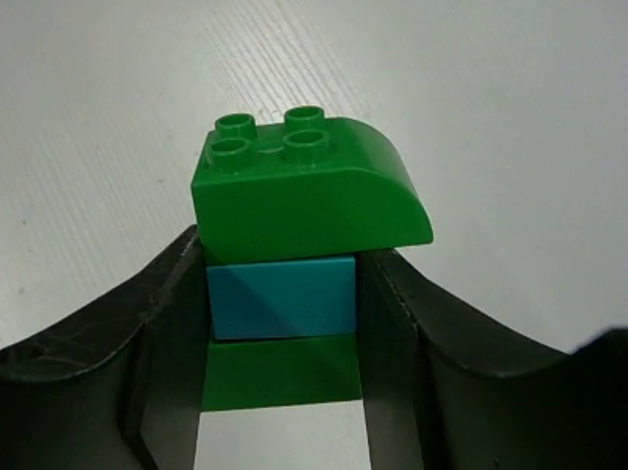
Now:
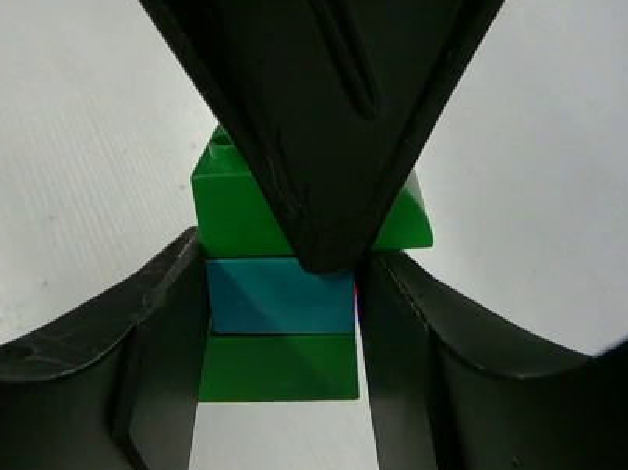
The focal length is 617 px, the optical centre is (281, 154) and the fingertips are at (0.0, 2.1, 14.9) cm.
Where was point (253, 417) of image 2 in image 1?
[256, 419]
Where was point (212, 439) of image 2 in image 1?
[216, 440]
